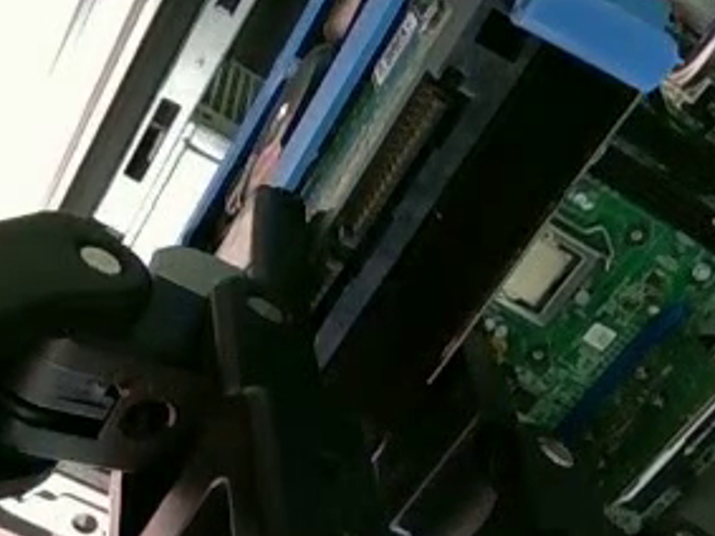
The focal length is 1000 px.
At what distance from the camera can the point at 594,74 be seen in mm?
126

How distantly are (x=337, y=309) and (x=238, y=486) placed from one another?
4.9 cm

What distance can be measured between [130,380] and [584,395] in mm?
434

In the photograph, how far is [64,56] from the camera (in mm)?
448

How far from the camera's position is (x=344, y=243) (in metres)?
0.14

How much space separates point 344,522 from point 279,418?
0.044ft

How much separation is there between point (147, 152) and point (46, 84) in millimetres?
185

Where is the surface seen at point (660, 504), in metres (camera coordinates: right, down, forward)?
(0.163, 0.128, 0.542)

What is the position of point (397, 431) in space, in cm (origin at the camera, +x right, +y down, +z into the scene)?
(0.6, 2.3, 14.1)

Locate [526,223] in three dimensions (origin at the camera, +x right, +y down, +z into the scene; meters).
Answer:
(0.022, -0.006, 0.134)

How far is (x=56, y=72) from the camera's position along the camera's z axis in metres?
0.45

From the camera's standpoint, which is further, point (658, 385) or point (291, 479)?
point (658, 385)

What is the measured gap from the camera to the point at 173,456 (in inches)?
4.39

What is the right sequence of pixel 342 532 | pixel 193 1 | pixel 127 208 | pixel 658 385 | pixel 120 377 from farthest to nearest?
pixel 658 385, pixel 127 208, pixel 193 1, pixel 120 377, pixel 342 532

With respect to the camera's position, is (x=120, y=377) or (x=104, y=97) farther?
(x=104, y=97)

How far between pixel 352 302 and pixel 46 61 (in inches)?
13.99

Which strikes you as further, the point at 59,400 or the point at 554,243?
the point at 554,243

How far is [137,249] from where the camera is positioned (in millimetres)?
310

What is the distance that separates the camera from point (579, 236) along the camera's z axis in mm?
473

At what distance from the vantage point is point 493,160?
0.13 metres

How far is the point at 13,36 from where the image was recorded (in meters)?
0.44

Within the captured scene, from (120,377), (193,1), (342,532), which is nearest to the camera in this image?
(342,532)
